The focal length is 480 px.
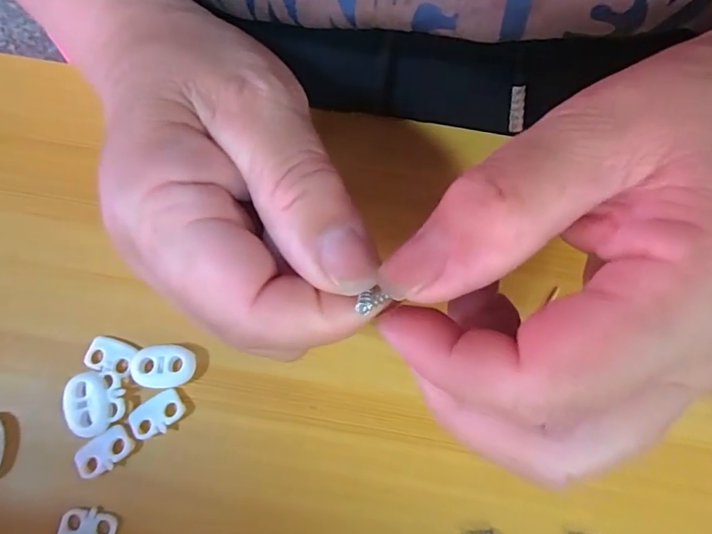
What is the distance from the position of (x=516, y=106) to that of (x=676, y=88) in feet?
0.31

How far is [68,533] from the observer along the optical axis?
0.520 ft

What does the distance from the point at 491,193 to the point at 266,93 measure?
6.1 centimetres

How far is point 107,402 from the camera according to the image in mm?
167

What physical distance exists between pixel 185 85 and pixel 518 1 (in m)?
0.10

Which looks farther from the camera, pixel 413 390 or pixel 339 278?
pixel 413 390

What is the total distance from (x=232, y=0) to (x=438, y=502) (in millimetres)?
190

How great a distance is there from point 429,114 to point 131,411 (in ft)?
0.53

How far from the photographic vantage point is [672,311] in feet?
0.27

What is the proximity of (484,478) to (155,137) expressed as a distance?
0.15 metres

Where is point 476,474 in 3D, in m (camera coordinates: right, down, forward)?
(0.042, 0.072, 0.164)

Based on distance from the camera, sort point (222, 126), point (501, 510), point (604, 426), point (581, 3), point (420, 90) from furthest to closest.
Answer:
point (420, 90) → point (501, 510) → point (581, 3) → point (222, 126) → point (604, 426)

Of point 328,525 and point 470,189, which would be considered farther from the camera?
point 328,525

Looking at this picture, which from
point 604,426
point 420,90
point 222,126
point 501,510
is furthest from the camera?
point 420,90

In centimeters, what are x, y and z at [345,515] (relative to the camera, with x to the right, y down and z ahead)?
(-0.4, 8.7, 16.5)

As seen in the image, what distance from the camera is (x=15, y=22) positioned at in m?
0.90

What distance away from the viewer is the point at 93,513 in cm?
16.1

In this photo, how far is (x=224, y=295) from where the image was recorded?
0.343 ft

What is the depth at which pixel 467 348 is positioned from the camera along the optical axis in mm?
100

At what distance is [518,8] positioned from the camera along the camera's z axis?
0.475 ft

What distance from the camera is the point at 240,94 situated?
119 mm

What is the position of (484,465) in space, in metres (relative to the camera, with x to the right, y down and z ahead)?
(0.045, 0.070, 0.165)

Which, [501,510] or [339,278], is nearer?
[339,278]
